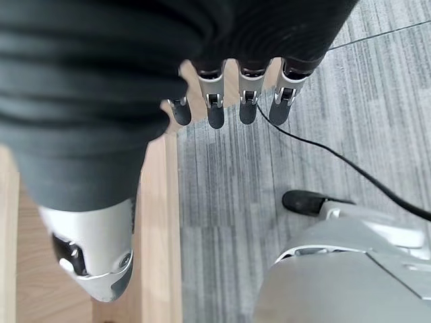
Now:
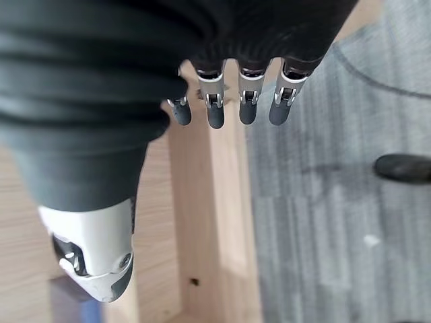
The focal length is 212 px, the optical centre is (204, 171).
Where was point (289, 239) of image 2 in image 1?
[214, 269]
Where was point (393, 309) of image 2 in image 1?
out of view
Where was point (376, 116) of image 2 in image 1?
[283, 157]
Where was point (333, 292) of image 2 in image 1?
[251, 322]
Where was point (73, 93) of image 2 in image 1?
on the gripper
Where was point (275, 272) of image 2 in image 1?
[201, 305]
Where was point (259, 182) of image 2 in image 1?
[189, 211]
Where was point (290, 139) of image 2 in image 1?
[217, 172]
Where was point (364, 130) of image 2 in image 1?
[274, 169]
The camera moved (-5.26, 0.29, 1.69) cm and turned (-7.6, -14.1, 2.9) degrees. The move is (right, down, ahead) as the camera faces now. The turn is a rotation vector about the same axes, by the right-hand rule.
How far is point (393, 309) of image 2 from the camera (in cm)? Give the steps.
Same point in image 1: out of view, so can't triangulate
Depth by eye ≈ 51.3 cm
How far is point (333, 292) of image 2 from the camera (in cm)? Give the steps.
Same point in image 1: (251, 322)
Lens distortion: small
Corrected for the turn = (251, 322) rotated by (7.6, 14.1, -2.9) degrees = (311, 290)
Shift in x = 311 - 333 = -22 px
Pixels from centre = 311 - 204 = 107 px
Depth = (focal length · move right - pixels from centre · move ahead) / shift = (212 · (-5.26) - 107 · 1.69) / (-22) = (-1115.12 - 180.83) / (-22) = -1295.95 / (-22) = 58.9 cm
